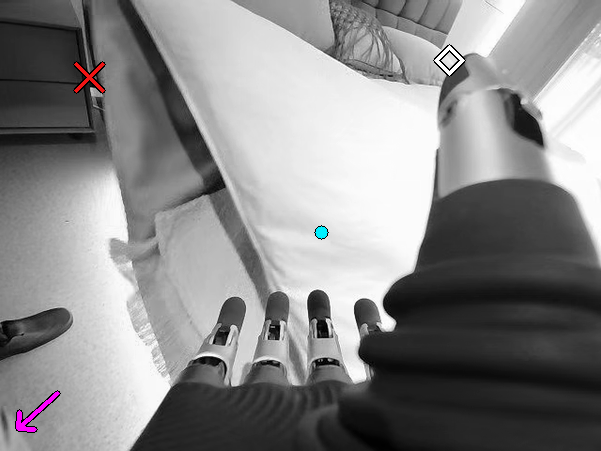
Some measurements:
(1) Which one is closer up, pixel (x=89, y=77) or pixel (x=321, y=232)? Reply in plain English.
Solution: Between pixel (x=321, y=232) and pixel (x=89, y=77), the nearer to the camera turns out to be pixel (x=321, y=232).
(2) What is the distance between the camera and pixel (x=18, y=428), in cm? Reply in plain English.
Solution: In this image, the depth of pixel (x=18, y=428) is roughly 45.2 cm.
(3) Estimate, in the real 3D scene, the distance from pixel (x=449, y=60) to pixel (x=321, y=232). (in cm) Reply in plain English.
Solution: The Euclidean distance from pixel (x=449, y=60) to pixel (x=321, y=232) measures 182.2 cm.
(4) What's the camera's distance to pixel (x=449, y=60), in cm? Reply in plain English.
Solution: The distance between the lens and pixel (x=449, y=60) is 166.7 cm.
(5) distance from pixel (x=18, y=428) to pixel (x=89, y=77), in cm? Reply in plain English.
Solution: The 3D distance between pixel (x=18, y=428) and pixel (x=89, y=77) comes to 93.3 cm.
